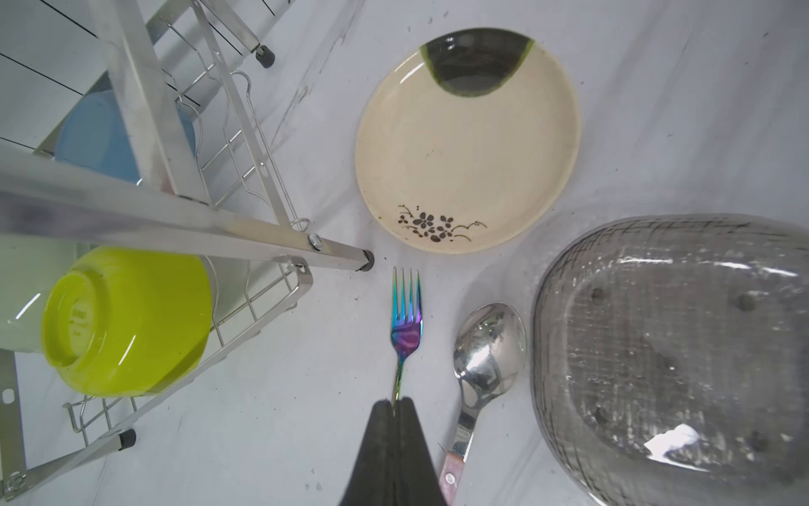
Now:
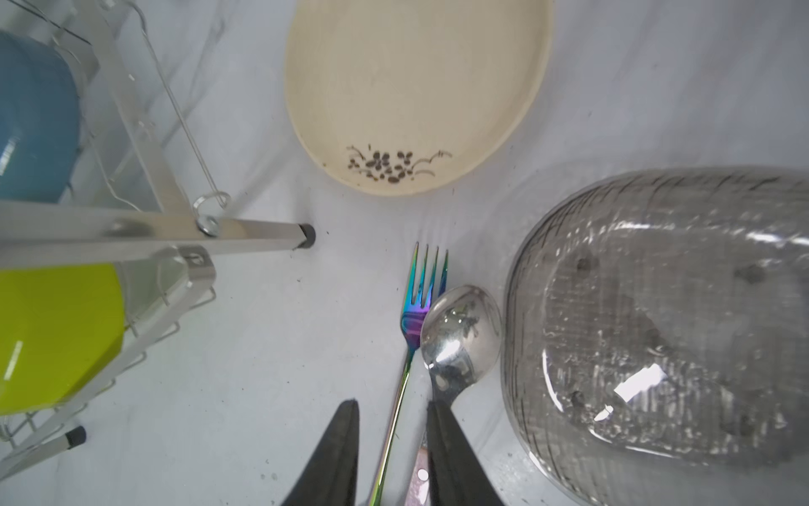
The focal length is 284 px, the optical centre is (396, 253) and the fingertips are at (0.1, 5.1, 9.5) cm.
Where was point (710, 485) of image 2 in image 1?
[731, 499]
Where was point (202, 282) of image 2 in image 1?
[305, 286]
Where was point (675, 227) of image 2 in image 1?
[673, 262]
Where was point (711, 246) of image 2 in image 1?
[706, 278]
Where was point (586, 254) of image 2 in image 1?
[599, 284]
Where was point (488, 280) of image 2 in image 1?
[514, 305]
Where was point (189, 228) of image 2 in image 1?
[303, 242]
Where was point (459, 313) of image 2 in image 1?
[490, 324]
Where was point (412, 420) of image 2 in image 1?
[440, 430]
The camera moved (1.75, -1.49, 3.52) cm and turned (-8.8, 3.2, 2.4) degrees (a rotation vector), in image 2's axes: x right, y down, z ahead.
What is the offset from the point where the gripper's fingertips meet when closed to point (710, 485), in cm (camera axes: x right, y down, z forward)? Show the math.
Match in image 1: (731, 499)
Lens distortion: small
Corrected for the turn = (731, 499) rotated by (8.8, -3.2, -2.4) degrees = (672, 409)
Disparity in y = 409 - 485 = -76 px
Pixels from centre = 409 - 253 = 156 px
Depth = (focal length · move down - pixels from centre · move ahead) / disparity = (284 · (-1.49) - 156 · 3.52) / (-76) = (-423.16 - 549.12) / (-76) = -972.28 / (-76) = 12.8 cm
Right of the camera ≈ 14.2 cm
Down from the camera ≈ 9.8 cm
From the fingertips = (right, down, depth) - fingertips = (14.2, 9.8, 12.8) - (0.1, 5.1, 9.5) = (14.1, 4.7, 3.3) cm
Between the fingers? no
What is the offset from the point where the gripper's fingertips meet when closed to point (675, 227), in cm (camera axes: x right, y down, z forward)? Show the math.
Match in image 1: (673, 262)
Lens distortion: small
Corrected for the turn = (673, 262) rotated by (8.8, -3.2, -2.4) degrees = (645, 208)
Disparity in x = 645 - 675 = -30 px
Pixels from centre = 645 - 396 = 249 px
Depth = (focal length · move right - pixels from centre · move ahead) / disparity = (284 · 1.75 - 249 · 3.52) / (-30) = (497 - 876.48) / (-30) = -379.48 / (-30) = 12.6 cm
Right of the camera = (x - centre x) · depth / focal length = (675 - 396) · 12.6 / 284 = 12.4 cm
Down from the camera = (y - centre y) · depth / focal length = (227 - 253) · 12.6 / 284 = -1.2 cm
From the fingertips = (right, down, depth) - fingertips = (12.4, -1.2, 12.6) - (0.1, 5.1, 9.5) = (12.3, -6.3, 3.1) cm
Between the fingers? no
